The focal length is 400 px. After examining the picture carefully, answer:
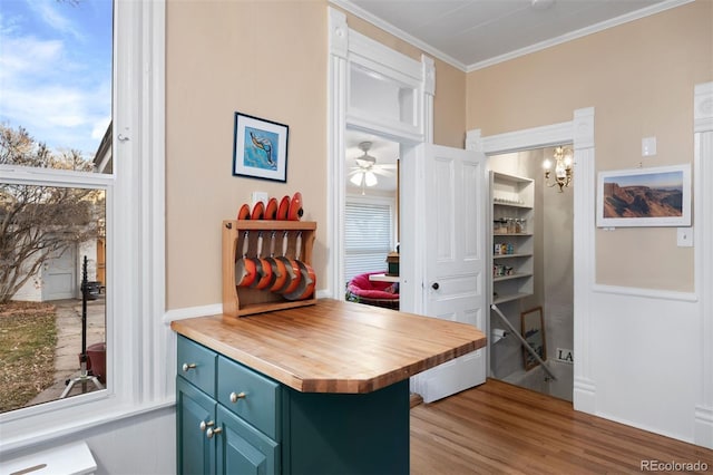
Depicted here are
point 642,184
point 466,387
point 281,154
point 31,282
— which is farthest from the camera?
point 466,387

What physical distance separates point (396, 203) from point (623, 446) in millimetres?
6139

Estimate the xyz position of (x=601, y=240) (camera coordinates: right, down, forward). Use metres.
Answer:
(1.70, 0.02, 2.81)

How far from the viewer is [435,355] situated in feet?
3.90

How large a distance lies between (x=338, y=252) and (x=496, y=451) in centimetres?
149

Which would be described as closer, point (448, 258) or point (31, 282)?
point (31, 282)

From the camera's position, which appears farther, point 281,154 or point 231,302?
point 281,154

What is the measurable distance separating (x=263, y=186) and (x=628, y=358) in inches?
102

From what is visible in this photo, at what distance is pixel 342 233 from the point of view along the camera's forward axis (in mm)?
2490

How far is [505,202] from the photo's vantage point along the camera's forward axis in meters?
4.22

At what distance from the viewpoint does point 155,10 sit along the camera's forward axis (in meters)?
1.75

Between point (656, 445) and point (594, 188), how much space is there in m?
1.65

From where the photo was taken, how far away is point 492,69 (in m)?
3.42

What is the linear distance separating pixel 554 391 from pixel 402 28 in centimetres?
408

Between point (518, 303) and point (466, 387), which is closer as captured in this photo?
point (466, 387)

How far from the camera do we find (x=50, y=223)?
160 centimetres

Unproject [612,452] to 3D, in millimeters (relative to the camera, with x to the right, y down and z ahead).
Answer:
(1484, 1245, 2344)

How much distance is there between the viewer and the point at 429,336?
140cm

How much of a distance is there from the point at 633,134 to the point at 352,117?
6.17 feet

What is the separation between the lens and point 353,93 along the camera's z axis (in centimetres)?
376

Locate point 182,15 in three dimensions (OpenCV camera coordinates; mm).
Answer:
(-793, -1011, 1837)

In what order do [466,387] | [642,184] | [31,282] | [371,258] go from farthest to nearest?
[371,258]
[466,387]
[642,184]
[31,282]

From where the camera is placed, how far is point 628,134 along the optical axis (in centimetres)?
271
